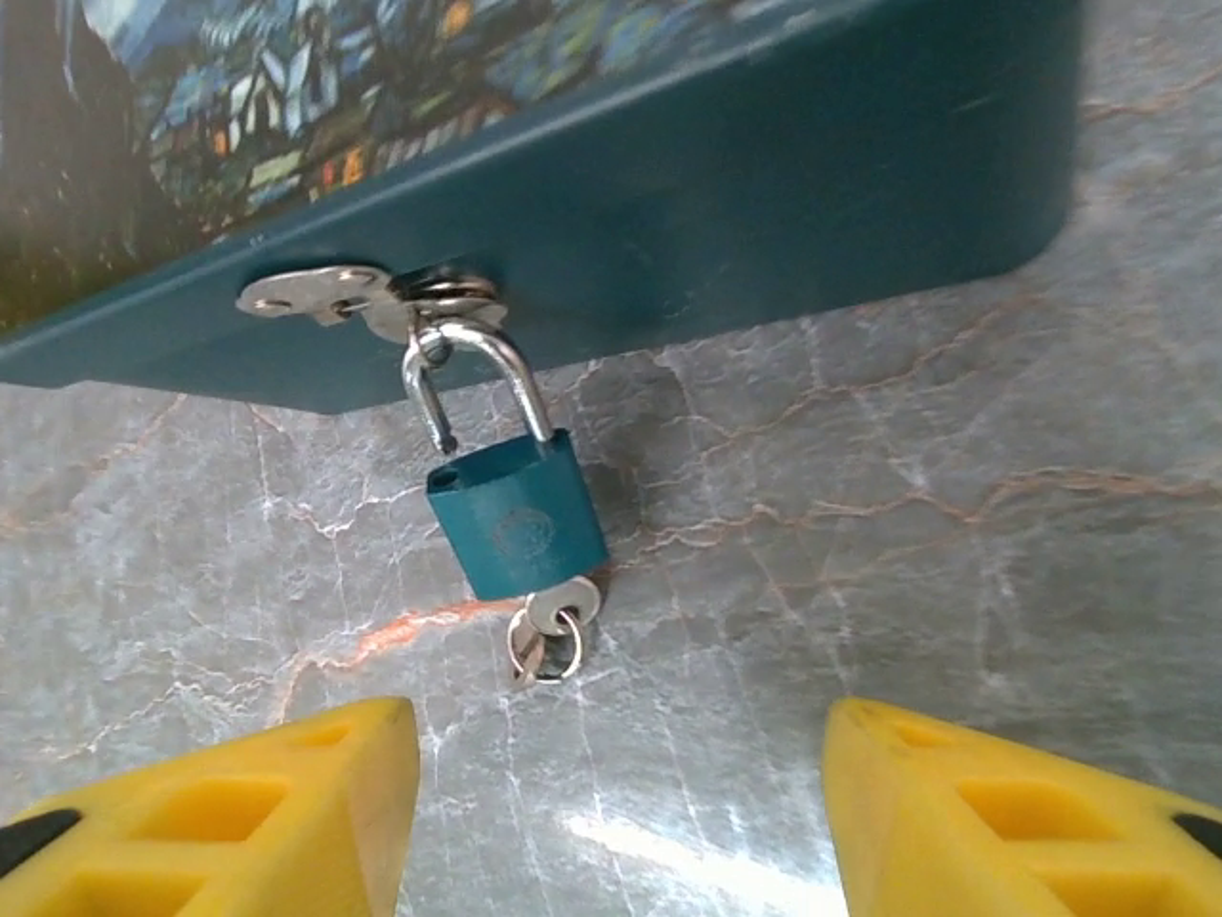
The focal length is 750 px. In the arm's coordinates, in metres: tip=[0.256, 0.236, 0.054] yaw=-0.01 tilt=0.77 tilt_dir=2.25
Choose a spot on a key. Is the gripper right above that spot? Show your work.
Key: pixel (550, 618)
Where the gripper would land: (742, 682)
Error right in the picture: about -0.036 m
Error up in the picture: about 0.010 m
Picture right, in the arm's axes = (cos(yaw), sin(yaw)) = (cos(-0.01), sin(-0.01)) = (1.000, -0.010)
Picture up, in the arm's axes = (-sin(yaw), cos(yaw)) = (0.010, 1.000)
Move = error right * picture right + error up * picture up = -0.036 * (1.000, -0.010) + 0.010 * (0.010, 1.000) = (-0.036, 0.010) m
Target = tip + move = (0.256, 0.236) + (-0.036, 0.010) = (0.220, 0.246) m
Length of the move = sqrt((-0.036)^2 + 0.010^2) = 0.037 m
Lined up (within 0.02 m)? 0.037 >= 0.02, so no
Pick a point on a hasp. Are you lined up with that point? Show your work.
Hasp: pixel (354, 293)
Where the gripper would land: (742, 682)
Error right in the picture: about -0.027 m
Error up in the picture: about 0.055 m
Picture right, in the arm's axes = (cos(yaw), sin(yaw)) = (cos(-0.01), sin(-0.01)) = (1.000, -0.010)
Picture up, in the arm's axes = (-sin(yaw), cos(yaw)) = (0.010, 1.000)
Move = error right * picture right + error up * picture up = -0.027 * (1.000, -0.010) + 0.055 * (0.010, 1.000) = (-0.026, 0.055) m
Target = tip + move = (0.256, 0.236) + (-0.026, 0.055) = (0.230, 0.291) m
Length of the move = sqrt((-0.026)^2 + 0.055^2) = 0.061 m
Lined up (within 0.02 m)? 0.061 >= 0.02, so no
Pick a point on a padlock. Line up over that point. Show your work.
Padlock: pixel (516, 520)
Where the gripper would land: (742, 682)
Error right in the picture: about -0.026 m
Error up in the picture: about 0.027 m
Picture right, in the arm's axes = (cos(yaw), sin(yaw)) = (cos(-0.01), sin(-0.01)) = (1.000, -0.010)
Picture up, in the arm's axes = (-sin(yaw), cos(yaw)) = (0.010, 1.000)
Move = error right * picture right + error up * picture up = -0.026 * (1.000, -0.010) + 0.027 * (0.010, 1.000) = (-0.026, 0.027) m
Target = tip + move = (0.256, 0.236) + (-0.026, 0.027) = (0.230, 0.263) m
Length of the move = sqrt((-0.026)^2 + 0.027^2) = 0.037 m
Lined up before the move (within 0.02 m)? 0.037 >= 0.02, so no
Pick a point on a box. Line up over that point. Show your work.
Box: pixel (802, 211)
Where the gripper would land: (742, 682)
Error right in the picture: about 0.025 m
Error up in the picture: about 0.061 m
Picture right, in the arm's axes = (cos(yaw), sin(yaw)) = (cos(-0.01), sin(-0.01)) = (1.000, -0.010)
Picture up, in the arm's axes = (-sin(yaw), cos(yaw)) = (0.010, 1.000)
Move = error right * picture right + error up * picture up = 0.025 * (1.000, -0.010) + 0.061 * (0.010, 1.000) = (0.026, 0.061) m
Target = tip + move = (0.256, 0.236) + (0.026, 0.061) = (0.282, 0.297) m
Length of the move = sqrt(0.026^2 + 0.061^2) = 0.066 m
Lined up before the move (within 0.02 m)? 0.066 >= 0.02, so no
